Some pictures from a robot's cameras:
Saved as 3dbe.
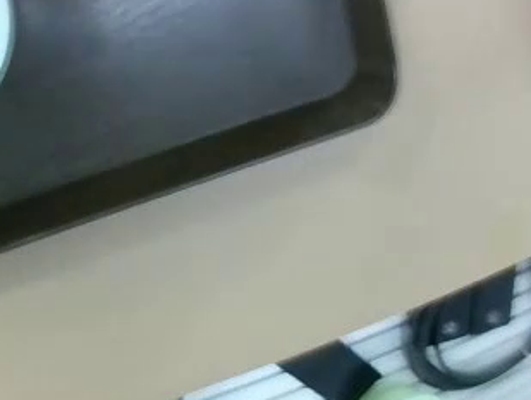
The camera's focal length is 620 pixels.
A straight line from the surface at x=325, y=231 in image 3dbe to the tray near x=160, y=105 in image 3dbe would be 6.3 in long.
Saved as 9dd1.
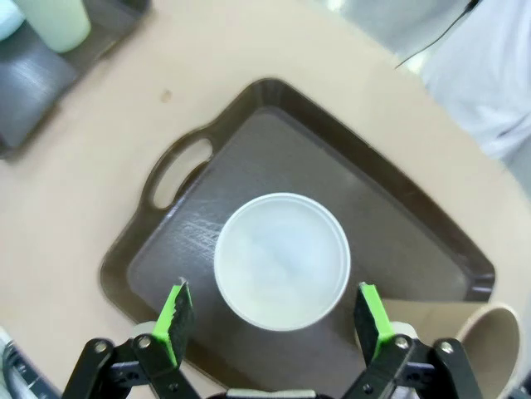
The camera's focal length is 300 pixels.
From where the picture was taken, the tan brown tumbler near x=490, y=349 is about 7.0 in away.
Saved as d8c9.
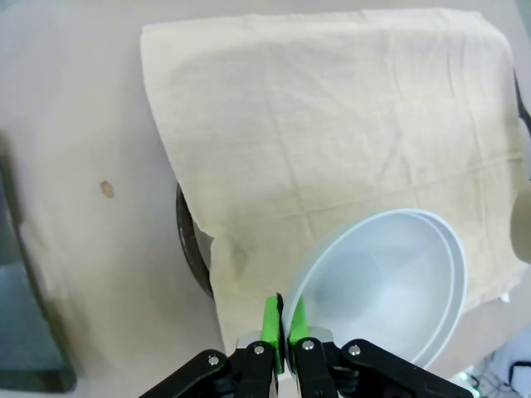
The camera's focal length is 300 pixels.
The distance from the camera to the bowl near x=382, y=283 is 6.4 in.
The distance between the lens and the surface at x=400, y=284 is 6.4 in.
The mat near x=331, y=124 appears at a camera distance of 10.2 in.
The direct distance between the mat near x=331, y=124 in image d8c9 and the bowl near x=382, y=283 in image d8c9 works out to 6.0 in.
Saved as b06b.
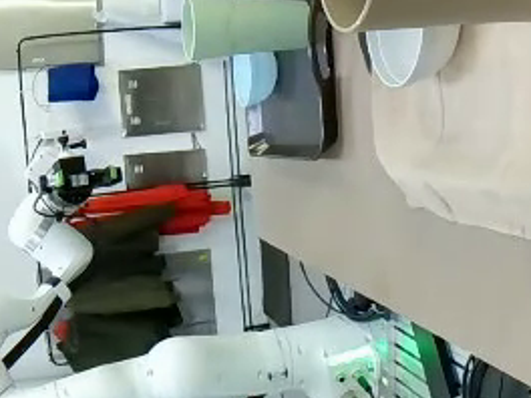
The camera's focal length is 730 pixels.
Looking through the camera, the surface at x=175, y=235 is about 177.8 in away.
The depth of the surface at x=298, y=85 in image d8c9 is 9.7 in.
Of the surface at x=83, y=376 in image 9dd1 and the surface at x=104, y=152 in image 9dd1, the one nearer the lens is the surface at x=83, y=376 in image 9dd1.
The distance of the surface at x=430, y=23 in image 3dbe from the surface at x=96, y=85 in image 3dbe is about 9.7 in.
